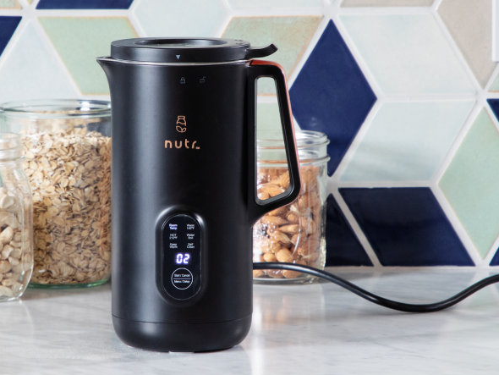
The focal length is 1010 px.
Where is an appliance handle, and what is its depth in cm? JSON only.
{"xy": [287, 140], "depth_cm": 82.2}
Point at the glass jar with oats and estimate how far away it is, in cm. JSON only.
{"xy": [67, 186], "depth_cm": 99.2}
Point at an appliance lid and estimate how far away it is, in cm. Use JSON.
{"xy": [185, 50], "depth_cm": 78.0}
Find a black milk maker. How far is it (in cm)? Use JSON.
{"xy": [186, 188], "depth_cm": 79.8}
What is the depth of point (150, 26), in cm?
107.7
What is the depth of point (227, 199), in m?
0.81
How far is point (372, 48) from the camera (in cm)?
107.9
